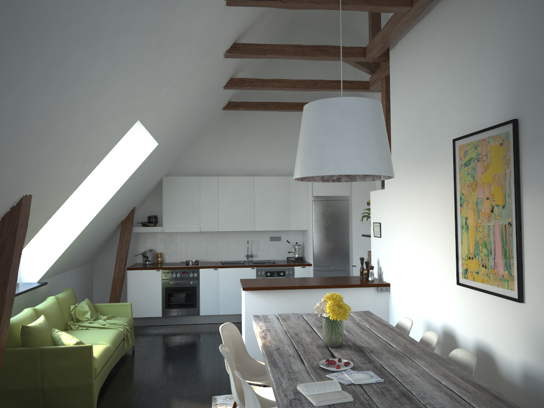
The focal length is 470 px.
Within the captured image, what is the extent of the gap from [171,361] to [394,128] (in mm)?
3708

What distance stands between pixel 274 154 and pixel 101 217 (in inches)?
135

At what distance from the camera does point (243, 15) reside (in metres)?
4.76

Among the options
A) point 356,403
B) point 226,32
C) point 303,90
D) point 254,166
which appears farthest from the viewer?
point 254,166

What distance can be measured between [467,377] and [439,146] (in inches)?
84.2

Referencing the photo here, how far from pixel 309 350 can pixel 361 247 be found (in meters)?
4.71

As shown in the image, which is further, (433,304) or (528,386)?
(433,304)

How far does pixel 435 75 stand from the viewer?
4.20 m

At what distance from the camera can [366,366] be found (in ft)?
9.32

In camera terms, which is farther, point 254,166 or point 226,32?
point 254,166

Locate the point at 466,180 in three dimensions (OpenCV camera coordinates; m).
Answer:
(1.50, -0.18, 3.64)

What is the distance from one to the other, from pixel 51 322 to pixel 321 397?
3.54 metres

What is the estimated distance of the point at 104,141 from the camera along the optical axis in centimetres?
390

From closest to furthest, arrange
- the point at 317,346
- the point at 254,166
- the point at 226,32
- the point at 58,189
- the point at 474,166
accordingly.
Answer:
the point at 317,346 → the point at 474,166 → the point at 58,189 → the point at 226,32 → the point at 254,166

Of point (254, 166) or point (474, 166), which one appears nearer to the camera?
point (474, 166)

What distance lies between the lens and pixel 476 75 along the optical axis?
354 centimetres

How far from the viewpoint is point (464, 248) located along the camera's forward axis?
3690 mm

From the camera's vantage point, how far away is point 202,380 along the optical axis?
4.90 m

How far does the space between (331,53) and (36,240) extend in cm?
405

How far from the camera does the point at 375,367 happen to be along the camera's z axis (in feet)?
9.27

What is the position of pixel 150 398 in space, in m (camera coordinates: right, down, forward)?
(-1.14, 1.82, 4.43)

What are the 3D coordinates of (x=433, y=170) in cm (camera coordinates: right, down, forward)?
(146, -30, 427)

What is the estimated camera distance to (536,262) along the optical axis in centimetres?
289
